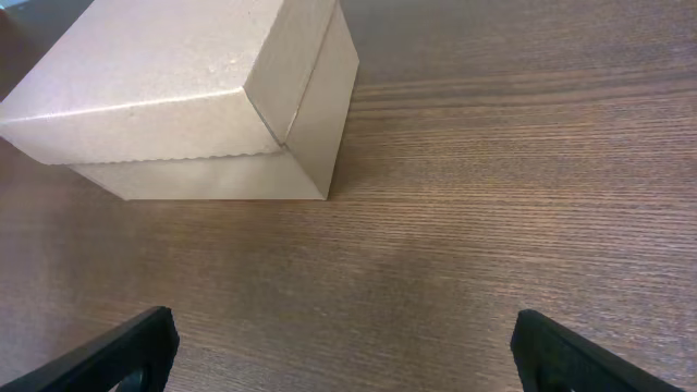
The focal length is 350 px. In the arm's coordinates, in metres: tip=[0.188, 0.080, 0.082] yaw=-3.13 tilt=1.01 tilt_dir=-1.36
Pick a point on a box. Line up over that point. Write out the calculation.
Box: pixel (187, 110)
Where the gripper would land: (406, 363)
Error right in the image ≈ -0.079 m
Error up in the image ≈ 0.102 m
Image right, in the arm's axes = (cos(yaw), sin(yaw)) = (cos(-3.13), sin(-3.13)) = (-1.000, -0.012)
Image up, in the arm's axes = (-sin(yaw), cos(yaw)) = (0.012, -1.000)
Move = error right × image right + error up × image up = -0.079 × (-1.000, -0.012) + 0.102 × (0.012, -1.000) = (0.080, -0.101) m
Goal = tip + move = (0.188, 0.080) + (0.080, -0.101) = (0.268, -0.021) m
Distance to move = √(0.080² + (-0.101)²) = 0.129 m
Lined up to begin with (within 0.02 m)? 0.129 ≥ 0.02, so no
